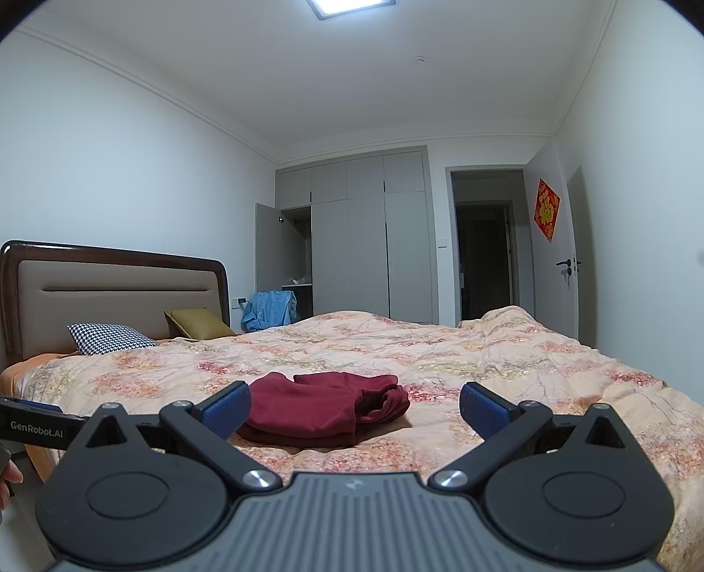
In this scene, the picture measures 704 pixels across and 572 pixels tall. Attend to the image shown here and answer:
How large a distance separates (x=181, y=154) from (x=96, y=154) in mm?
864

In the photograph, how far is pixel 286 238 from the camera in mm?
3864

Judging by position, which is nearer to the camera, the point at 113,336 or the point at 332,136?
the point at 113,336

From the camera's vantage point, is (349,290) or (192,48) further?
(349,290)

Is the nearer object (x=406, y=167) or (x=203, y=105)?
(x=203, y=105)

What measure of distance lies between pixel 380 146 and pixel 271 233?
157.2 cm

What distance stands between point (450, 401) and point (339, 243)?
3.018 metres

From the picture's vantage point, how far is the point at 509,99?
2462 millimetres

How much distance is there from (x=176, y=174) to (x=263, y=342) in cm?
179.7

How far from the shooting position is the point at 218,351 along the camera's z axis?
1163mm

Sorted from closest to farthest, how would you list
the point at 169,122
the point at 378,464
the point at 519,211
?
the point at 378,464, the point at 169,122, the point at 519,211

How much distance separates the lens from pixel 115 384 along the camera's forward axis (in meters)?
0.588

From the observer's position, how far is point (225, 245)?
9.380ft

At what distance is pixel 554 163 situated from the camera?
2.093m

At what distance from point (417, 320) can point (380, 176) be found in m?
1.572

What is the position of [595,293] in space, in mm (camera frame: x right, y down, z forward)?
(2025, -110, 2209)

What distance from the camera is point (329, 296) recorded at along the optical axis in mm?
3476

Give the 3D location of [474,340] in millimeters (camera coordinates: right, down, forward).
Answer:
(445, 126, 1160)

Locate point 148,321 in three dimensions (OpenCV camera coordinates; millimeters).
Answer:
(-1291, 92, 1742)

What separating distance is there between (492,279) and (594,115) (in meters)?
2.939

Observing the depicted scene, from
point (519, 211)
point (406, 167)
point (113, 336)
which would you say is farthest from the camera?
point (519, 211)

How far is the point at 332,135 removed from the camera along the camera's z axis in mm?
3392

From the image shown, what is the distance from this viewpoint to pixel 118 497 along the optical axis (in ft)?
0.132
